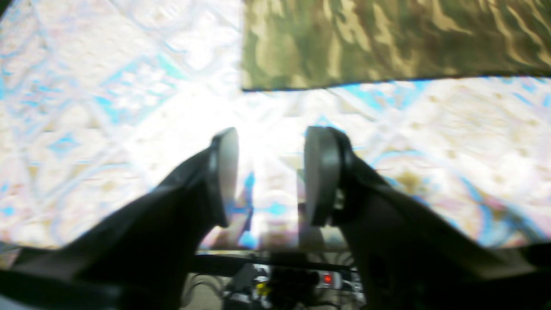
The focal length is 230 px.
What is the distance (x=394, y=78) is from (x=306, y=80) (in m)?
0.080

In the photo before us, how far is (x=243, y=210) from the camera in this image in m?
0.183

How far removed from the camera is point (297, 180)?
0.614 feet

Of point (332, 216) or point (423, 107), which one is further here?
point (423, 107)

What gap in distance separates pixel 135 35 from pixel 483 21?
1.249 feet

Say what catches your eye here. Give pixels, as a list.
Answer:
- power strip [327,278]

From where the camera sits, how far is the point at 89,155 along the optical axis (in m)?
0.221

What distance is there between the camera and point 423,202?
0.170 meters

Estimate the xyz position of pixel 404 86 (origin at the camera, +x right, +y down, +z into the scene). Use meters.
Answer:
(0.112, -0.065, 0.211)

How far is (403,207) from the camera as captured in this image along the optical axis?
65 mm

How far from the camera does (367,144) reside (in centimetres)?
19.2

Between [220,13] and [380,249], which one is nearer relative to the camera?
[380,249]

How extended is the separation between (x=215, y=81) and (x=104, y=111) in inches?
4.73

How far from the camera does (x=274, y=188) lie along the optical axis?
187mm

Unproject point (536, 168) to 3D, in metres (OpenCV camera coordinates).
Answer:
(0.190, 0.008, 0.170)

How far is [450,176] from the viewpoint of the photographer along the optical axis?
175mm

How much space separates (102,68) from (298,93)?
0.759ft

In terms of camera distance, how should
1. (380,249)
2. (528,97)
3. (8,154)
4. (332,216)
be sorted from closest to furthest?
1. (380,249)
2. (332,216)
3. (528,97)
4. (8,154)
